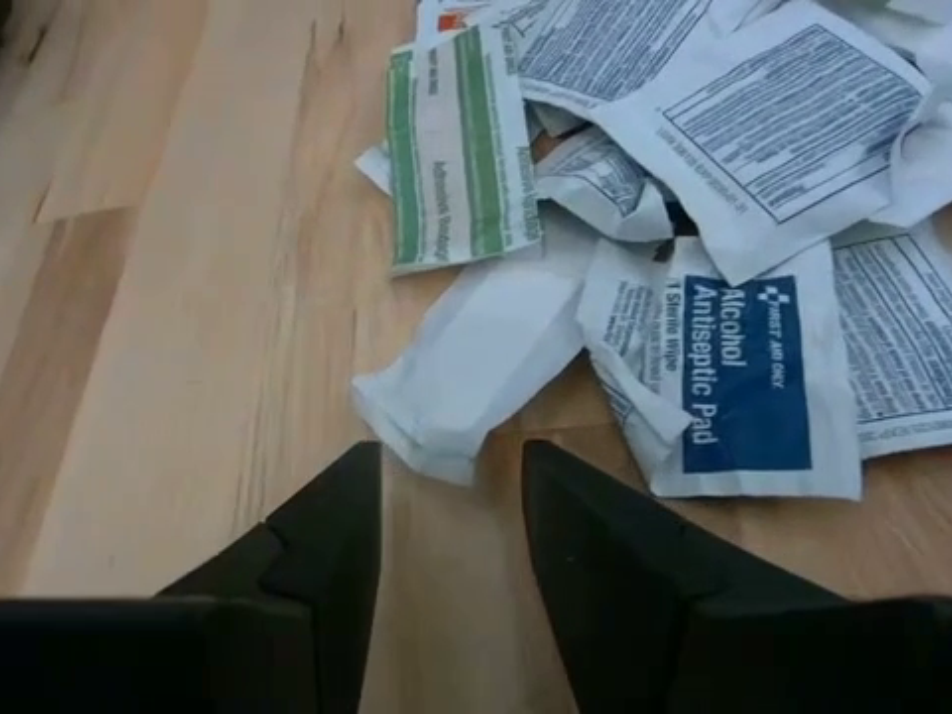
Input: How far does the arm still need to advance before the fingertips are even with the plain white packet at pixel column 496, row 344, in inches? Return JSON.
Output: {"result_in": 0.7}
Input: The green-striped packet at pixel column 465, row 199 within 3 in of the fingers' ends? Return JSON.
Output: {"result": true}
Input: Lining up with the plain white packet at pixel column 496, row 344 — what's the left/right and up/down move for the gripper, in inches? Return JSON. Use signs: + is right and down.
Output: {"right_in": 0.3, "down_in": -0.7}
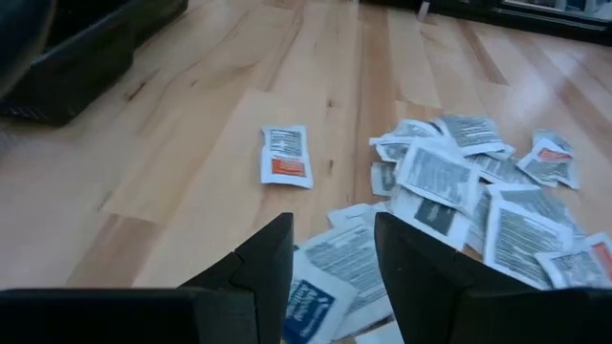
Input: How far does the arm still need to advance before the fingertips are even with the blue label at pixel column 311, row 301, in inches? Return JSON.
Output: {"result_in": 0.6}
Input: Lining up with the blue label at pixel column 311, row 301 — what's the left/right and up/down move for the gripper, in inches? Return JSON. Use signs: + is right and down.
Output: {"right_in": -0.3, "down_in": 1.8}
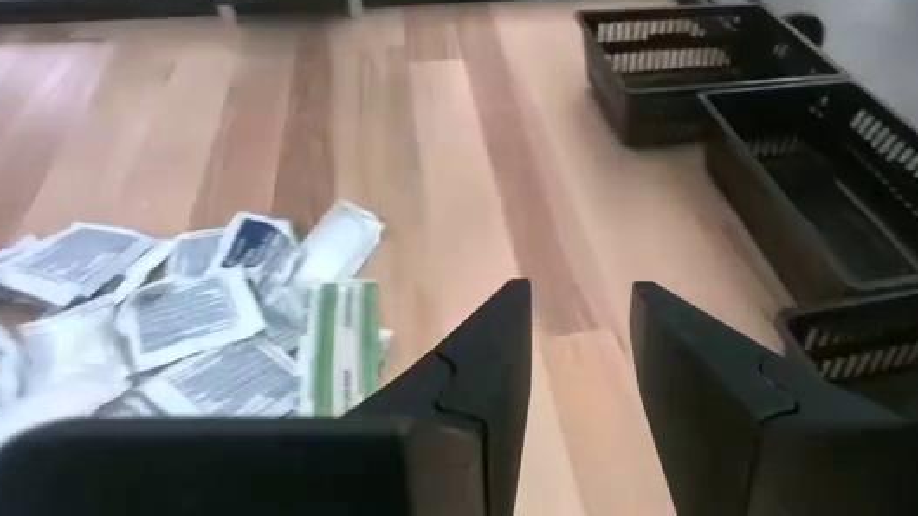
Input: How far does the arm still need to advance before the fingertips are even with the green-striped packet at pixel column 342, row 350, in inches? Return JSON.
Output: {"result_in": 4.6}
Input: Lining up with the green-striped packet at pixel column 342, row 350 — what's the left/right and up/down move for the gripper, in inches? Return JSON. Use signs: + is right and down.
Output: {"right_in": -3.7, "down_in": 3.7}
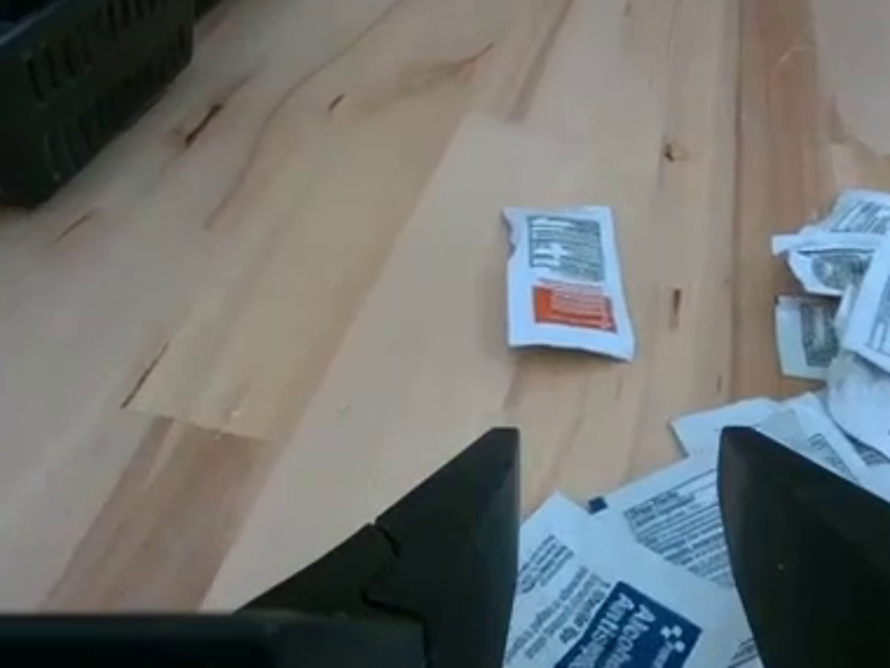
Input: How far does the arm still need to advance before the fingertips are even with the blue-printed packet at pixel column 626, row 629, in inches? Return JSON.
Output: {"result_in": 0.6}
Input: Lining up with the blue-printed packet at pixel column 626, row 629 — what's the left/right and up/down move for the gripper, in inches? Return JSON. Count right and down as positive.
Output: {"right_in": 0.1, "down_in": 1.7}
